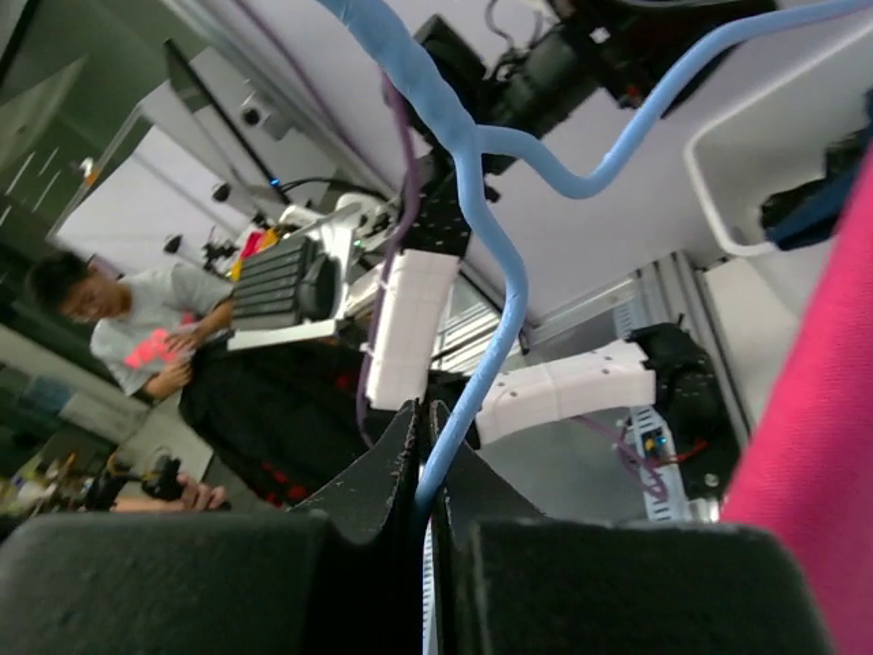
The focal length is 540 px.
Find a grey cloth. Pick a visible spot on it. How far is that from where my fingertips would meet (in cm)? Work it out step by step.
Where the fingertips would meet: at (423, 404), depth ≈ 14.9 cm
Grey cloth: at (171, 296), depth ≈ 184.9 cm
Ahead = object depth - fingertip depth = 184.9 - 14.9 = 170.0 cm
Right of the fingertips ≈ -91.9 cm
Down from the fingertips ≈ -14.3 cm
Total distance = √(ahead² + right² + down²) = √(170.0² + (-91.9)² + (-14.3)²) = 193.8 cm
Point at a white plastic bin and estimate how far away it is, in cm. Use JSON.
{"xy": [759, 150], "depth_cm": 70.8}
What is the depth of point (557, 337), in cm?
92.8
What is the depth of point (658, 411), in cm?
61.3
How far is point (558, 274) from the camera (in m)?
0.907
